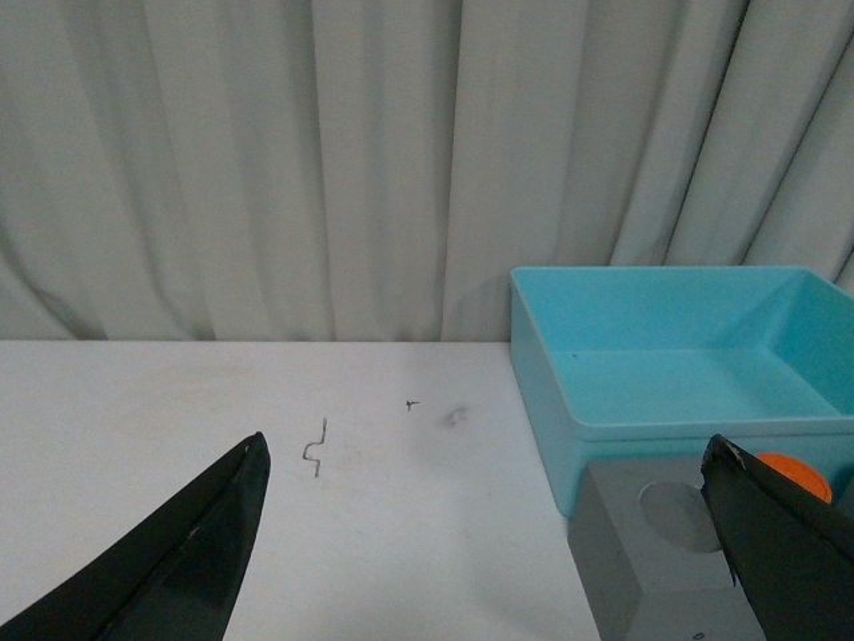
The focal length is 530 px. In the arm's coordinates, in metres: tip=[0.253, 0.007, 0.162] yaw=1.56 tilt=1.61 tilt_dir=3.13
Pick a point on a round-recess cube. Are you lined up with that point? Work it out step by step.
Round-recess cube: pixel (667, 562)
Going straight down, the gripper lands: below the picture
Offset right in the picture ~ 0.125 m
Offset up in the picture ~ 0.108 m
Picture right, in the arm's axes = (cos(yaw), sin(yaw)) = (cos(1.56), sin(1.56)) = (0.011, 1.000)
Picture up, in the arm's axes = (-sin(yaw), cos(yaw)) = (-1.000, 0.011)
Move = offset right * picture right + offset up * picture up = 0.125 * (0.011, 1.000) + 0.108 * (-1.000, 0.011) = (-0.107, 0.126) m
Target = tip + move = (0.253, 0.007) + (-0.107, 0.126) = (0.146, 0.133) m
Length of the move = sqrt((-0.107)**2 + 0.126**2) = 0.165 m
Lined up (within 0.02 m)? 0.165 >= 0.02, so no
